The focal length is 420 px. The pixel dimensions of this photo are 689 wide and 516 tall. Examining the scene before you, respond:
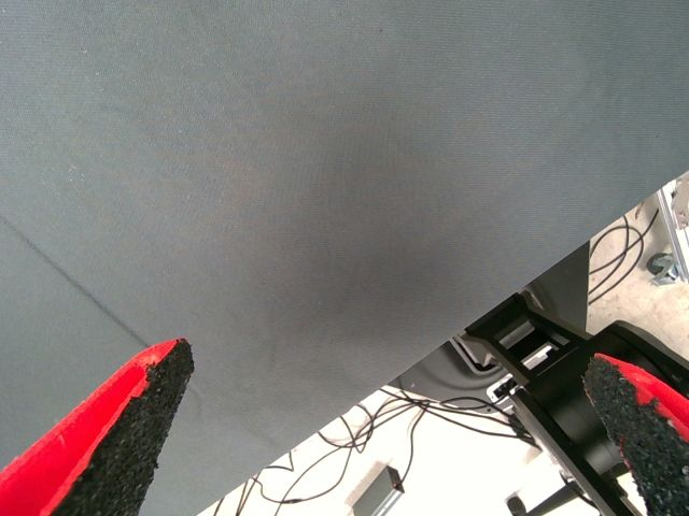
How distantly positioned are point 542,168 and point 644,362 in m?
0.382

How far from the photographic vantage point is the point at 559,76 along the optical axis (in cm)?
20.8

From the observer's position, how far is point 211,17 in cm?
17.7

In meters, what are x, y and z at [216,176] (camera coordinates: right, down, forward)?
(-0.064, -0.041, 0.198)

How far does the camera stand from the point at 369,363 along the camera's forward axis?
24.0 centimetres

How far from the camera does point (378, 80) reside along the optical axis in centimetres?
19.5

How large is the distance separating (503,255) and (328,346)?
0.110 metres

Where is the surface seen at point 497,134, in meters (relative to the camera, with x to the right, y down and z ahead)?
(0.074, -0.065, 0.212)

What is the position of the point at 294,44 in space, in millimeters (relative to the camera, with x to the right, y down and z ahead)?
(-25, -97, 185)

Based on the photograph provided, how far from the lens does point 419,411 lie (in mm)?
1169

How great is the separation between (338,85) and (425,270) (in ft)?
0.342

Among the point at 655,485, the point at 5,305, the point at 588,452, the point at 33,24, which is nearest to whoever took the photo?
the point at 655,485

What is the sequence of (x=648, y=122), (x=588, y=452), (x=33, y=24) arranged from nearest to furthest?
1. (x=33, y=24)
2. (x=648, y=122)
3. (x=588, y=452)

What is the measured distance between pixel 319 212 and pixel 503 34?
12.2cm

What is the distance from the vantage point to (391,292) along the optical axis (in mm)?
229

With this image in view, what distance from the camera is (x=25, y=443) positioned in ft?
0.725

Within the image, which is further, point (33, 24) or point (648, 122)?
point (648, 122)

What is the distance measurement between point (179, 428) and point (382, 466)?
1117mm

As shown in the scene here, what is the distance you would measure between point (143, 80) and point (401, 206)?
0.431ft

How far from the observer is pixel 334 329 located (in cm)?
23.0

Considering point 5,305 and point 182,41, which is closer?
point 182,41

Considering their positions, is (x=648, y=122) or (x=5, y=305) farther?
(x=648, y=122)

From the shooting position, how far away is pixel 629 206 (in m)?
0.235
